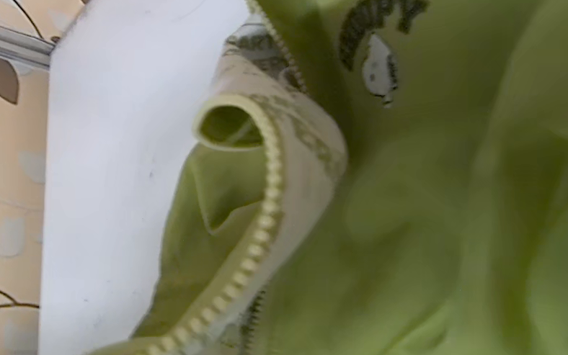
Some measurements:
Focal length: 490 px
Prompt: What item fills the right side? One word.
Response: Jacket

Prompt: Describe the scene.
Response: A green garment with an open zip lies on a white surface, with one zipped edge curled over to show a pale printed strip. There is dark lettering and a small white motif on the fabric near the top. A beige patterned background shows along the left edge.

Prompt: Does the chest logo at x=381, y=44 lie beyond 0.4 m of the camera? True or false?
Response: False

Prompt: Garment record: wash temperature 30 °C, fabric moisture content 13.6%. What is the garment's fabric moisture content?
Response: The garment's fabric moisture content is 13.6%.

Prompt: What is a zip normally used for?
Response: It is used to fasten and unfasten two edges of fabric.

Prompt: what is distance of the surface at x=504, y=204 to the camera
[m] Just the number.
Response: 0.198

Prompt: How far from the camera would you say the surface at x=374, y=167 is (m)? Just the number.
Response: 0.242

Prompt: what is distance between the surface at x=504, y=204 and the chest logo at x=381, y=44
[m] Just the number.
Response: 0.073

